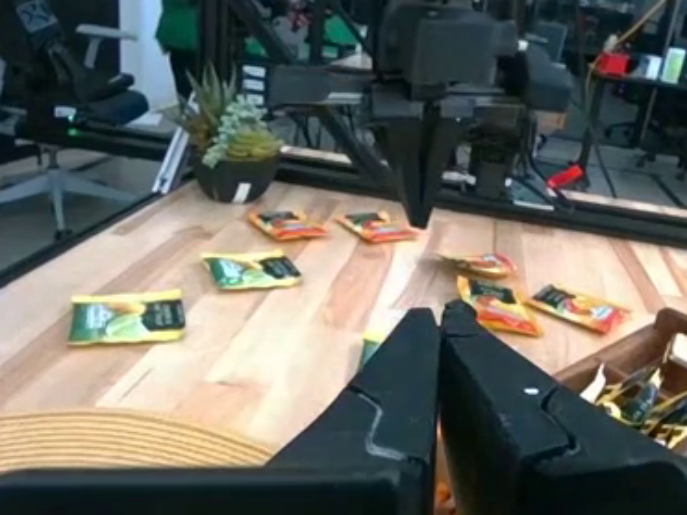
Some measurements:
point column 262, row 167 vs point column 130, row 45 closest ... Point column 262, row 167
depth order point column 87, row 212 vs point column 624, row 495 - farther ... Point column 87, row 212
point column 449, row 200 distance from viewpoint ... 0.76m
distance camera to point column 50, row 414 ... 0.35m
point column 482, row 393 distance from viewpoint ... 0.08m
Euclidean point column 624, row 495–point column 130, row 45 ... 3.67m
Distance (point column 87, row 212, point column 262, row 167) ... 2.24m
